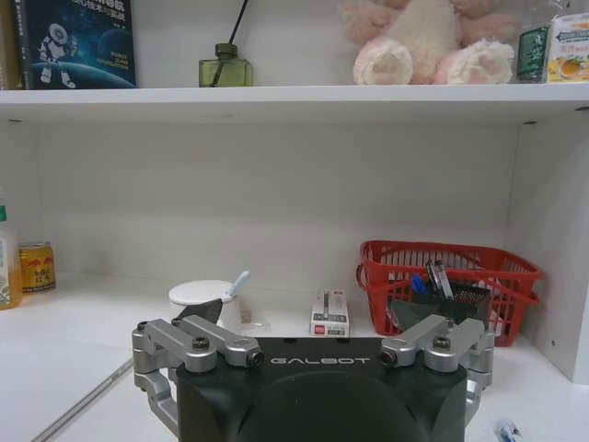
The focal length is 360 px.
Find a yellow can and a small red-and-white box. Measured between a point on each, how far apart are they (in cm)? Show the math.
Yellow can: at (37, 266), depth ≈ 65.6 cm
Small red-and-white box: at (329, 313), depth ≈ 56.2 cm
Offset in the image plane ≈ 53.0 cm
Depth offset = 65.6 - 56.2 = 9.4 cm
Straight-line distance = √(offset in the image plane² + depth offset²) = √(53.0² + 9.4²) = 53.8 cm
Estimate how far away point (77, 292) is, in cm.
68.4
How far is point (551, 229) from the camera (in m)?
0.491
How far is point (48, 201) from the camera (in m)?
0.795
